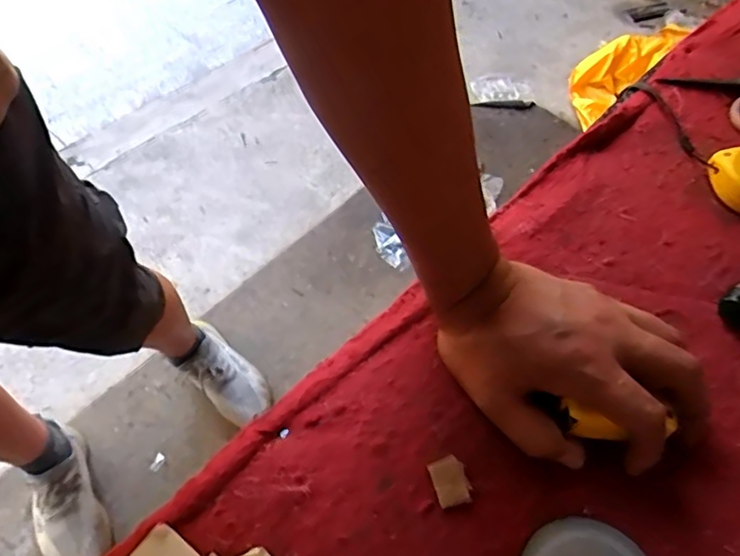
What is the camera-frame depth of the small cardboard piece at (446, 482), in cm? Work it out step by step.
Edge pixels: (442, 457), (458, 505)
Actual size across the view ~ 3.0 cm
Size in the image = sqrt((458 - 442)**2 + (505 - 457)**2) = 51 px
Focal length ~ 560 px
Distance = focal length * actual size / size in the image = 560 * 3.0 / 51 = 32.9 cm
